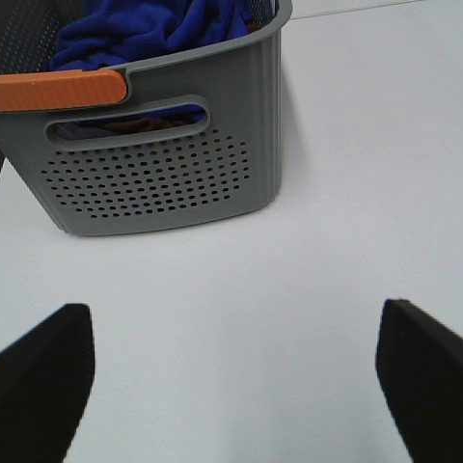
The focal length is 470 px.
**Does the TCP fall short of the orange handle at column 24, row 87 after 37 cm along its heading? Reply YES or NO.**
NO

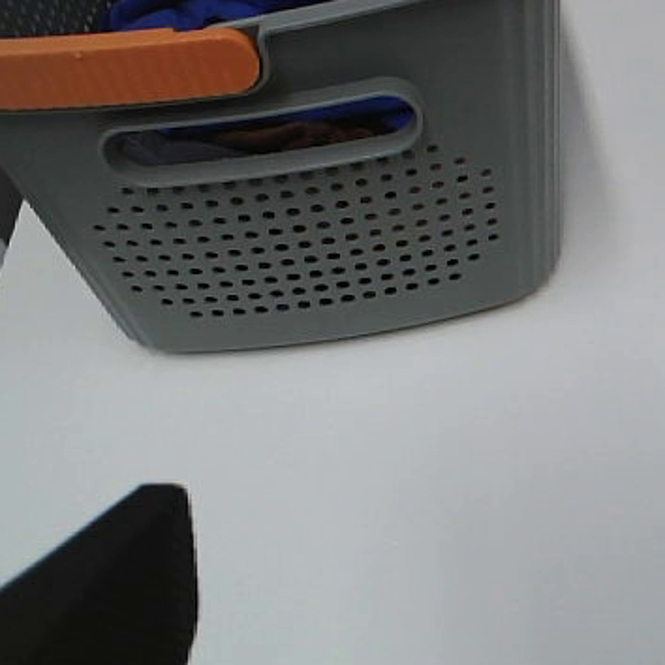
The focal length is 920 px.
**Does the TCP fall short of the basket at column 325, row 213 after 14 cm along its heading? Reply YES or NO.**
YES

